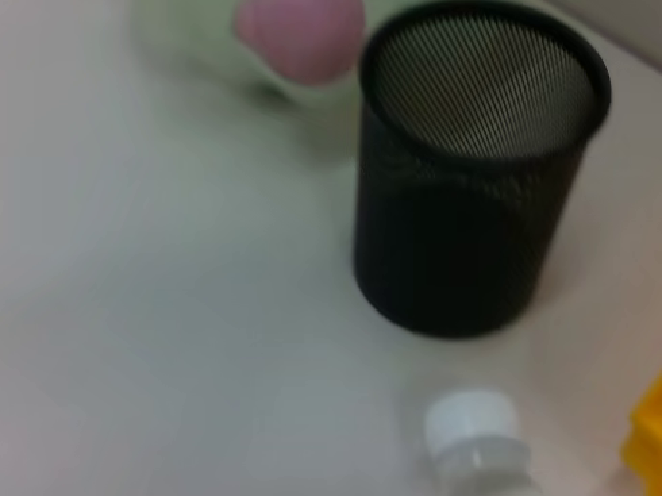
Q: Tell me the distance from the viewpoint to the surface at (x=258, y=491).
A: The camera is 29.2 centimetres from the surface at (x=258, y=491).
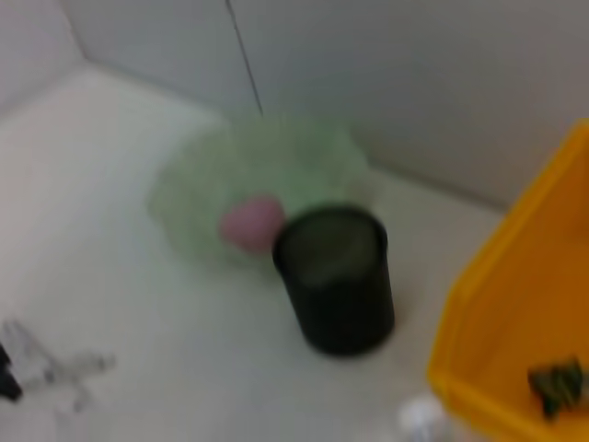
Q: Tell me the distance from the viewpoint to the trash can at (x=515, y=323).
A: The camera is 43.3 centimetres from the trash can at (x=515, y=323).
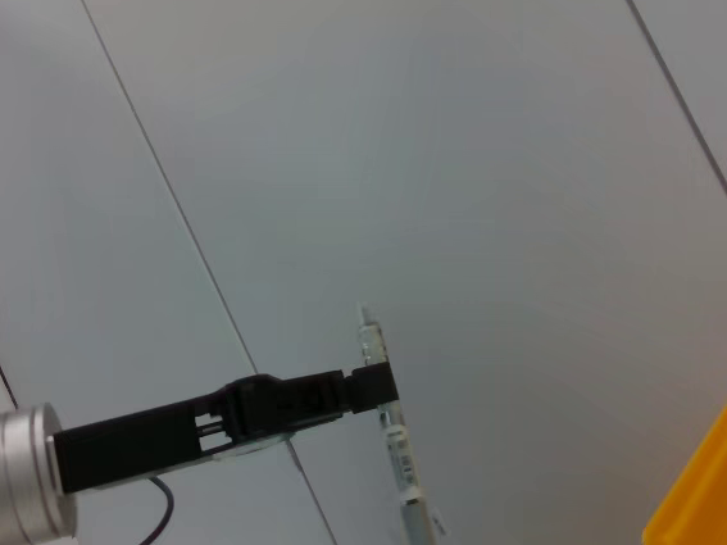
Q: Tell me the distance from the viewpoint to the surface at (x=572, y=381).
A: The camera is 50.1 centimetres from the surface at (x=572, y=381).
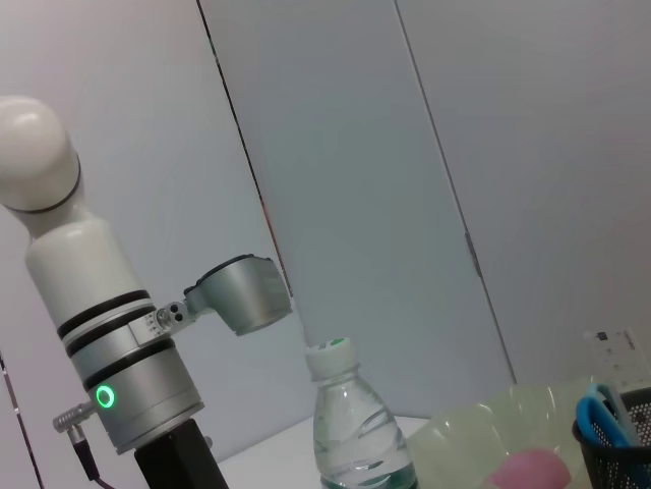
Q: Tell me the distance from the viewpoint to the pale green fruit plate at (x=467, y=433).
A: The camera is 56.2 centimetres from the pale green fruit plate at (x=467, y=433).
